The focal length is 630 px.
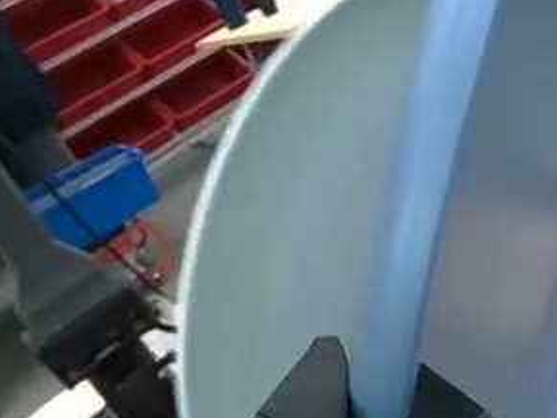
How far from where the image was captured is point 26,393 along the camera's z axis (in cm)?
231.9

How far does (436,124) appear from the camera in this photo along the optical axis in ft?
0.233

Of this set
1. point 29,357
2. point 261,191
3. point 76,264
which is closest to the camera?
point 261,191

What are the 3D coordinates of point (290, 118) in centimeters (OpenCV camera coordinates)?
(0.4, -2.8, 19.7)

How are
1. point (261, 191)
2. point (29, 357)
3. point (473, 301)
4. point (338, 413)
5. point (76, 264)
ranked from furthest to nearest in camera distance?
1. point (29, 357)
2. point (76, 264)
3. point (261, 191)
4. point (473, 301)
5. point (338, 413)

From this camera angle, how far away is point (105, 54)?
3.373m

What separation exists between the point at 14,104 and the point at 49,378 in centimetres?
113.1

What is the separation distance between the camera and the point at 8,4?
10.223ft

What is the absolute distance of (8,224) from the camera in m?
0.435

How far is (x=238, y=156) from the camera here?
0.614ft

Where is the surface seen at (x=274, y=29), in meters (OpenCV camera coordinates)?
(-0.011, -0.595, 2.118)

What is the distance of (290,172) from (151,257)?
2721 mm

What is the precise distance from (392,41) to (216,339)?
0.116 m

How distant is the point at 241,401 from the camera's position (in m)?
0.183

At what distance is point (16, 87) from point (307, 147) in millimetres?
2708

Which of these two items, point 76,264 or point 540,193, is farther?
point 76,264

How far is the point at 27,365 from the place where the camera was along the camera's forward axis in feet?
8.142

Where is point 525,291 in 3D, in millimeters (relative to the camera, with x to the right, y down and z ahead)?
(57, 19, 142)

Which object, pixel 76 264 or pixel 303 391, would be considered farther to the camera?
pixel 76 264

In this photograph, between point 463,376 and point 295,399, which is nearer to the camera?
point 295,399

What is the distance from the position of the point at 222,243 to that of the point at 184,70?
11.493 ft

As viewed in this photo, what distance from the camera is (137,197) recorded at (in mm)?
2524

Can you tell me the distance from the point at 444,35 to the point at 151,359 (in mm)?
458
